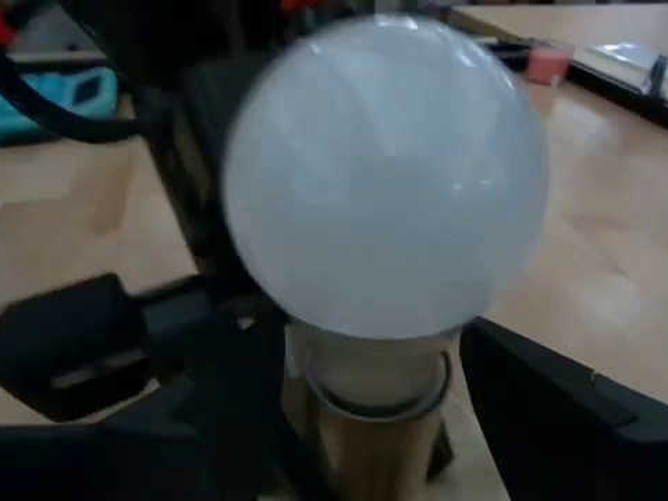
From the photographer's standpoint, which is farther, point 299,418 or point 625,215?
point 625,215

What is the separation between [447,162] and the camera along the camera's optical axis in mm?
74

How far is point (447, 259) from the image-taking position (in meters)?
0.078

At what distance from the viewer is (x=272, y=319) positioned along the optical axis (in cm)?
9.7

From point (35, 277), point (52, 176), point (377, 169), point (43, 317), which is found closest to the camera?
point (377, 169)

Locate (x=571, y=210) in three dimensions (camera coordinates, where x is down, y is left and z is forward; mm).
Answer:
(-29, -174, 331)

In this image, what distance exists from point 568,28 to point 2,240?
912 millimetres

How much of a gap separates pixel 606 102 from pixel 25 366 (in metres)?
0.589

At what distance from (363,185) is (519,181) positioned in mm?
28

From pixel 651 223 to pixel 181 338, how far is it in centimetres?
32.9

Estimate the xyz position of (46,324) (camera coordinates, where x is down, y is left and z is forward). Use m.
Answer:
(0.023, 0.087, 0.137)

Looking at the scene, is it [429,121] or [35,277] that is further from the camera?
[35,277]

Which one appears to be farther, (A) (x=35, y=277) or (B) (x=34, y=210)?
(B) (x=34, y=210)

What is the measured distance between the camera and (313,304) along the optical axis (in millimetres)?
83

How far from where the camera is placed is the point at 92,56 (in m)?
0.537

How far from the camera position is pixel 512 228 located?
0.079 meters

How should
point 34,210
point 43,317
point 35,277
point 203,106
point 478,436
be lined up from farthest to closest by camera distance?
1. point 34,210
2. point 35,277
3. point 478,436
4. point 43,317
5. point 203,106

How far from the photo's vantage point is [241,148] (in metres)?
0.080

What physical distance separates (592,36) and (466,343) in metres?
0.871

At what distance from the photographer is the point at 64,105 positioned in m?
0.424

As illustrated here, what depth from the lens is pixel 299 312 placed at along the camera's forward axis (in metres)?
0.085

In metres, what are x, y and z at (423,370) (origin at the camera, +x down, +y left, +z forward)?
(0.028, -0.021, 0.107)

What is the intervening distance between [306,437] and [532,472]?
7.3cm
